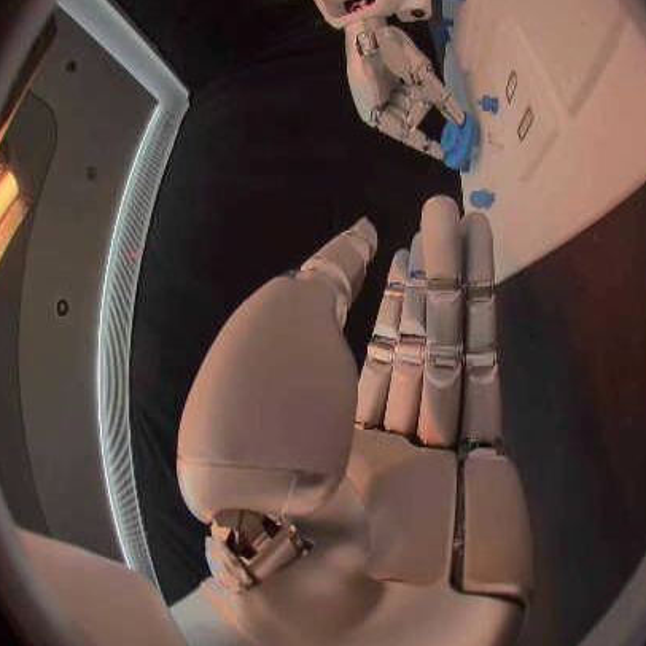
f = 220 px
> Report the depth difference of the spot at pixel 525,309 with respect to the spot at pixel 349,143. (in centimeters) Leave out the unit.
-49.3
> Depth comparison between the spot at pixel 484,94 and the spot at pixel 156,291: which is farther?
spot at pixel 156,291
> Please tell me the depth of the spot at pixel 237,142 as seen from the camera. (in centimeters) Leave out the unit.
83.2
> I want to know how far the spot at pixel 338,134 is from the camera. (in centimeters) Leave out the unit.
64.1
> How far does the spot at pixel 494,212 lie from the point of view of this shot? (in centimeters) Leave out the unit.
17.1
